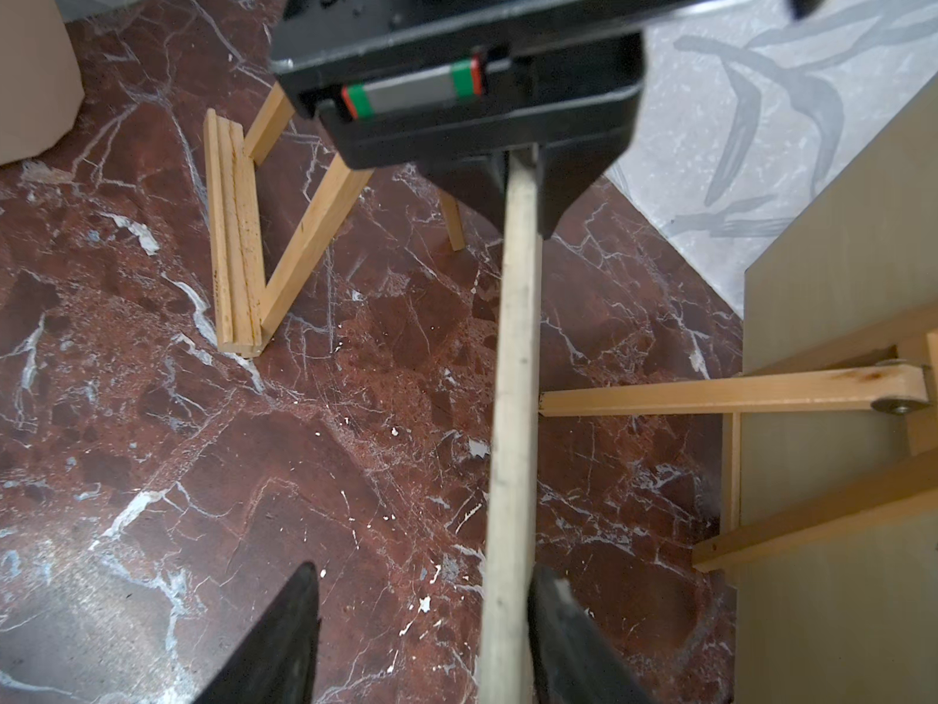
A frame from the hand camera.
Robot, how far are your fingertips from the narrow wooden strip @ (869, 497)?
27.3 cm.
